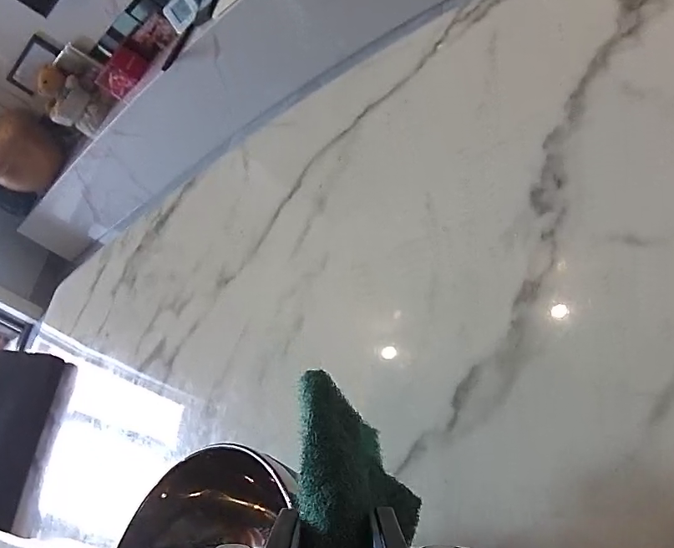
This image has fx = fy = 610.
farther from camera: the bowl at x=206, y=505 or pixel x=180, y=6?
Pixel x=180, y=6 is the farther one.
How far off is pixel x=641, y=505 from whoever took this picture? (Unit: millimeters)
Maybe 175 mm.
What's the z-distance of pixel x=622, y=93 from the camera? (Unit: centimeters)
Roughly 27.5 cm from the viewpoint.
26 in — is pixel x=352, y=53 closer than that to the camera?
no
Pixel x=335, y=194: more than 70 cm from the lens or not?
no
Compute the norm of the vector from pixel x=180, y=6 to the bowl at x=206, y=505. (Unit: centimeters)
Around 187.2 cm.
